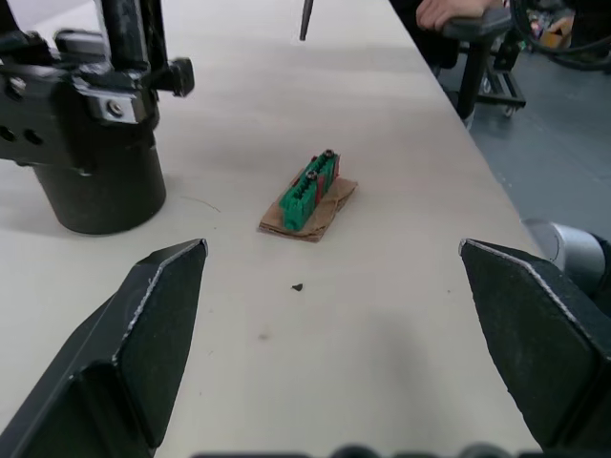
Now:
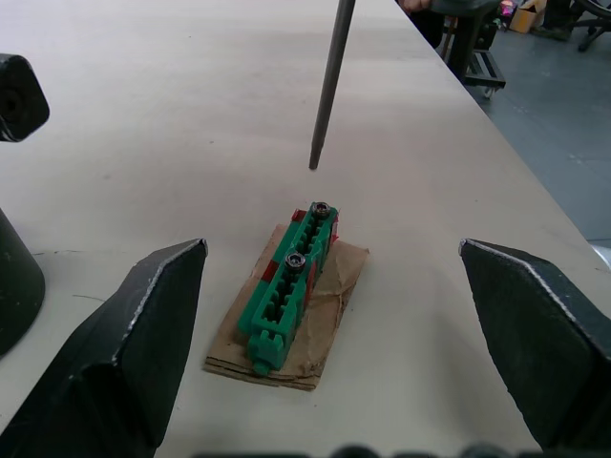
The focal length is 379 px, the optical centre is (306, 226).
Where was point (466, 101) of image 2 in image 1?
[445, 103]
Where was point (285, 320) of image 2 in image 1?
[304, 198]
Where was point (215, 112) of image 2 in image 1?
[260, 103]
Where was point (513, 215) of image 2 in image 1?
[458, 172]
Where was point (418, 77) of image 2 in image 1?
[412, 85]
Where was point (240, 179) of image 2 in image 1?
[278, 144]
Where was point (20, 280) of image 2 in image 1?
[159, 179]
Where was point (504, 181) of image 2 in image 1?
[458, 153]
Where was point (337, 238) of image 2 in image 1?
[338, 175]
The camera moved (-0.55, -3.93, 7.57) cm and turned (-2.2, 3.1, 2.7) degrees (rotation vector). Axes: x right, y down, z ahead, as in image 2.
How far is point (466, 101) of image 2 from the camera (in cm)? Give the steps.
Match in image 1: (445, 103)
Lens distortion: small
Without the rotation = (445, 103) rotated by (2.2, -3.1, -2.7) degrees = (418, 83)
Disparity in x = 418 - 466 = -48 px
Pixels from centre = 418 - 306 = 112 px
Depth = (focal length × move right - pixels from centre × move ahead) / disparity = (379 × (-0.55) - 112 × 7.57) / (-48) = (-208.45 - 847.84) / (-48) = -1056.29 / (-48) = 22.0 cm
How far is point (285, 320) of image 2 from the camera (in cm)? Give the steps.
Match in image 1: (304, 198)
Lens distortion: small
Without the rotation = (304, 198) rotated by (2.2, -3.1, -2.7) degrees = (282, 184)
Disparity in y = 184 - 320 = -136 px
Pixels from centre = 184 - 226 = -42 px
Depth = (focal length × move down - pixels from centre × move ahead) / disparity = (379 × (-3.93) - (-42) × 7.57) / (-136) = (-1489.47 - (-317.94)) / (-136) = -1171.53 / (-136) = 8.6 cm
